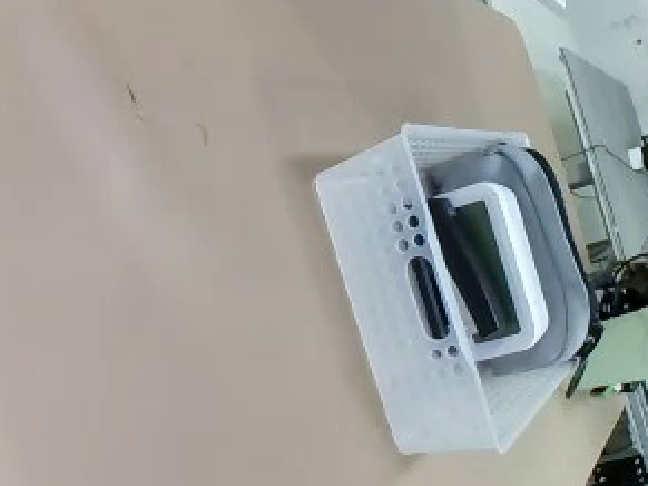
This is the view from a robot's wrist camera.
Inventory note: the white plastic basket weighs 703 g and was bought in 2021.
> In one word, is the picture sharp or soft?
Soft
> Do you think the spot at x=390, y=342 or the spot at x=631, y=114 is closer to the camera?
spot at x=390, y=342
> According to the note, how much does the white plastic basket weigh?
703 g
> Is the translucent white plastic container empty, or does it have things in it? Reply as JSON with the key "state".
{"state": "has things in it"}
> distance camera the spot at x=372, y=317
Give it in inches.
20.2
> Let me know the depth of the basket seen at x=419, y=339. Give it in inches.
19.5
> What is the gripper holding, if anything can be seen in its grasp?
Nothing that can be seen
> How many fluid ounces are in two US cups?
16 fluid ounces
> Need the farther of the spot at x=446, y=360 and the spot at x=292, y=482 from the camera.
spot at x=446, y=360
